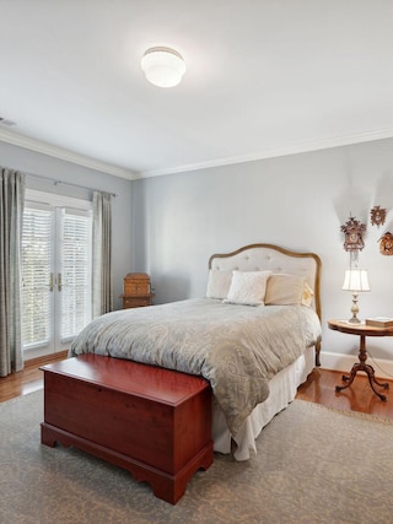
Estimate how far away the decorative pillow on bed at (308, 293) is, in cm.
376.4
